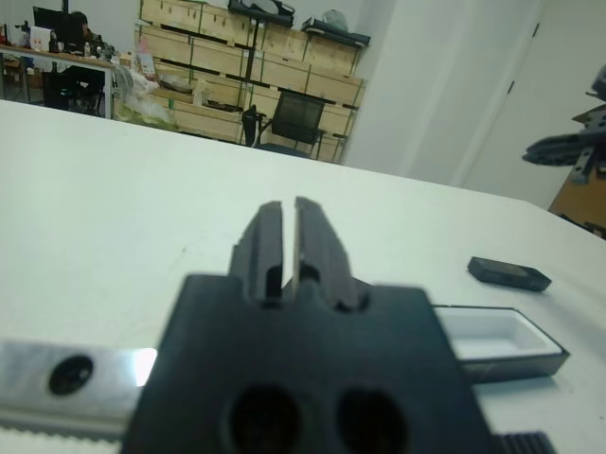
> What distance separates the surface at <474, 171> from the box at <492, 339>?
3145 mm
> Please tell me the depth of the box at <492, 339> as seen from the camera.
209 mm
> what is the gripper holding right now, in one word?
nothing
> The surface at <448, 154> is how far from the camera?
2794 mm
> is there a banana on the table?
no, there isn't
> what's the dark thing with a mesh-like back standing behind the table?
it's an office chair.
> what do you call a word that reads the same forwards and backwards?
a word like that is called a palindrome.
